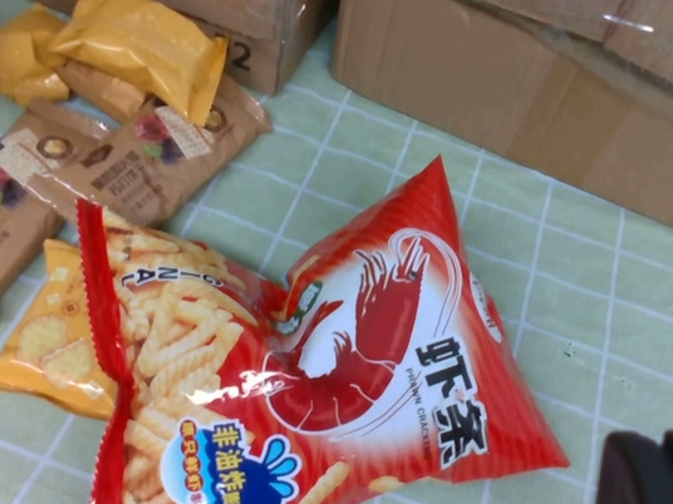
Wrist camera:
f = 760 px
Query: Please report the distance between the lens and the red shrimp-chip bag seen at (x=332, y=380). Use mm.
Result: 301
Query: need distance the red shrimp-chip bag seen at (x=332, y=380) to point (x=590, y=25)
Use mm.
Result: 240
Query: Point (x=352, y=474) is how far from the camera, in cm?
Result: 30.8
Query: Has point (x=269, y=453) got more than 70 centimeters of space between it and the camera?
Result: no
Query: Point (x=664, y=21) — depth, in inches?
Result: 15.2
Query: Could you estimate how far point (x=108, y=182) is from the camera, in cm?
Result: 40.7
